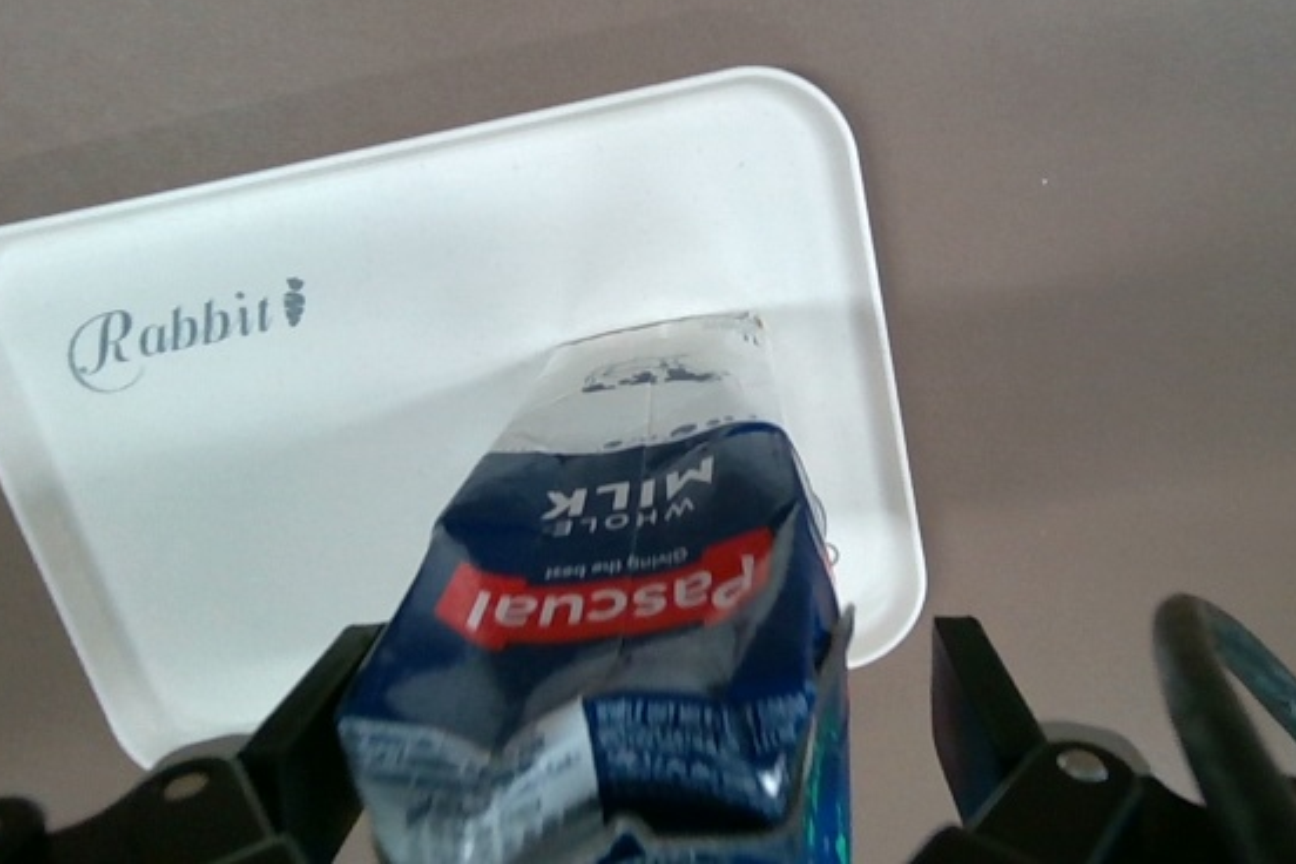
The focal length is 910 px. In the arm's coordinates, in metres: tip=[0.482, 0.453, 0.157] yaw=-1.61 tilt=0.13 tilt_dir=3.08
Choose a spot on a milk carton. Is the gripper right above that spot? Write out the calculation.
Milk carton: at (613, 653)
Going straight down, the gripper lands at: (688, 371)
Gap right in the image ≈ -0.004 m
Gap up in the image ≈ 0.024 m (as if seen from straight overhead; perspective puts the point's pixel below the landing spot)
Image right, in the arm's axes = (cos(yaw), sin(yaw)) = (cos(-1.61), sin(-1.61)) = (-0.039, -0.999)
Image up, in the arm's axes = (-sin(yaw), cos(yaw)) = (0.999, -0.039)
Move = gap right × image right + gap up × image up = -0.004 × (-0.039, -0.999) + 0.024 × (0.999, -0.039) = (0.024, 0.003) m
New position = tip + move = (0.482, 0.453) + (0.024, 0.003) = (0.506, 0.456) m
Length of the move = √(0.024² + 0.003²) = 0.024 m
Lined up (within 0.02 m)? 0.024 ≥ 0.02, so no
